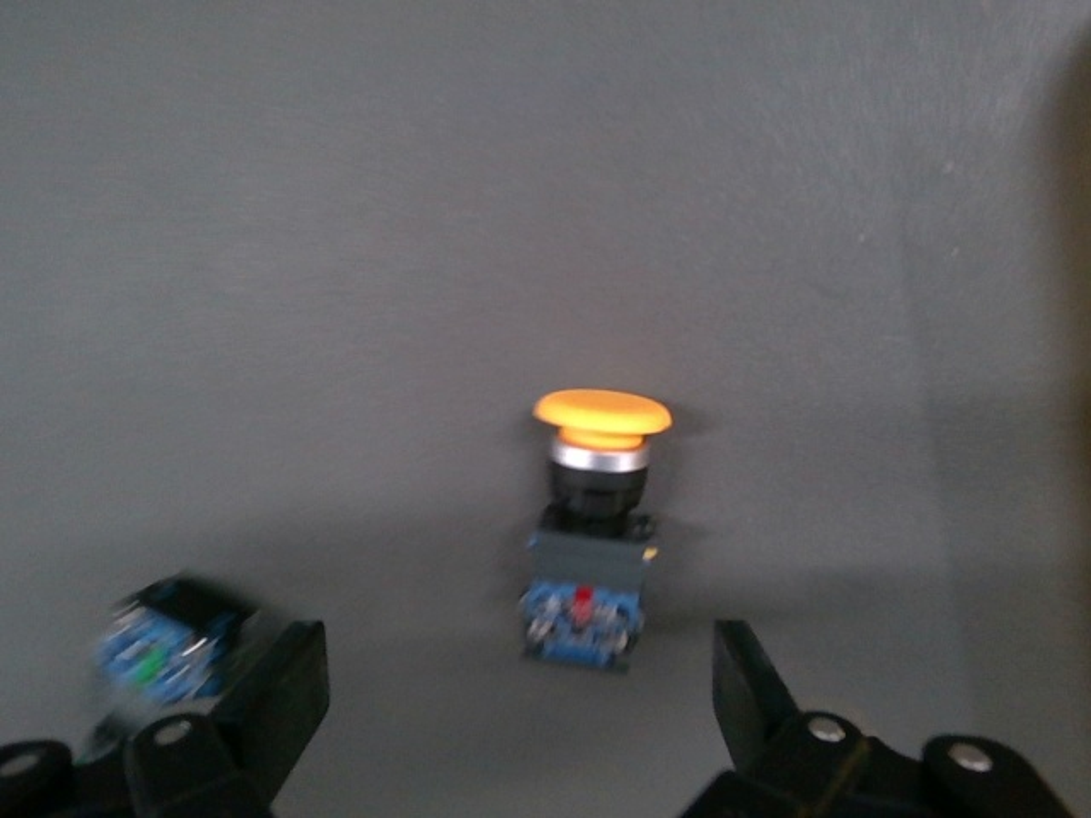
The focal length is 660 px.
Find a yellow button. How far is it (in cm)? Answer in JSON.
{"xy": [597, 418], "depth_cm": 19.0}
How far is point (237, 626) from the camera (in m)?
0.229
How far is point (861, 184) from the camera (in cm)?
19.9
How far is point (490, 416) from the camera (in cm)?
22.0
